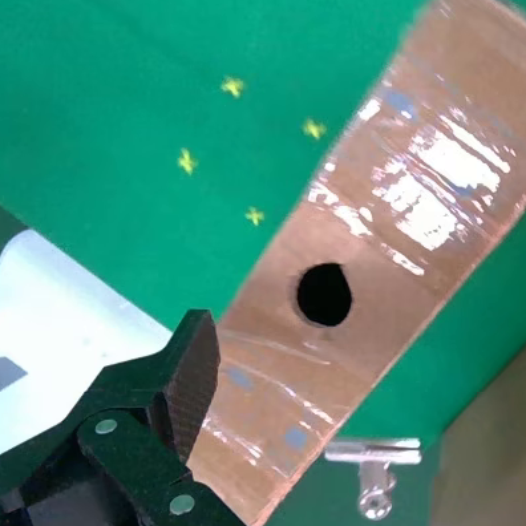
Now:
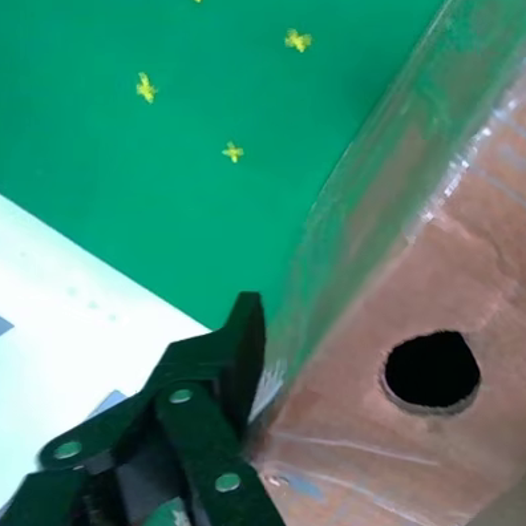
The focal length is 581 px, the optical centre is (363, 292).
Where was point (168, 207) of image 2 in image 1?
[194, 260]
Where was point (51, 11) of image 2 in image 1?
[114, 97]
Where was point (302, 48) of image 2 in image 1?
[317, 135]
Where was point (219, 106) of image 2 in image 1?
[246, 179]
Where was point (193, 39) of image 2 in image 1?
[229, 124]
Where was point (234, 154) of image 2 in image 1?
[255, 218]
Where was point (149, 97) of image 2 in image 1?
[189, 169]
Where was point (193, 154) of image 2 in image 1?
[220, 216]
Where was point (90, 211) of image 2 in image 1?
[126, 260]
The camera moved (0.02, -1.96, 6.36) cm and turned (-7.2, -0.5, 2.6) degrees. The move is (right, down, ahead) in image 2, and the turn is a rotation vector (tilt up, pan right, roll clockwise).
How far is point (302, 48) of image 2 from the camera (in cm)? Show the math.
In image 1: (317, 135)
Lens distortion: small
Without the rotation = (317, 135) rotated by (7.2, 0.5, -2.6) degrees = (311, 56)
Parallax in x = 311 − 302 = 9 px, too small to triangulate
Depth ≈ 33.6 cm
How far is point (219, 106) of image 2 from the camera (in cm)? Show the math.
In image 1: (246, 179)
Lens distortion: small
Without the rotation = (246, 179) rotated by (7.2, 0.5, -2.6) degrees = (241, 107)
Parallax in x = 241 − 219 = 22 px
Pixels from centre = 241 − 363 = -122 px
Depth = (focal length × move right − pixels from centre × move ahead) ÷ parallax = (581 × 0.02 − (-122) × 6.36) ÷ 22 = (11.62 − (-775.92)) ÷ 22 = 787.54 ÷ 22 = 35.8 cm
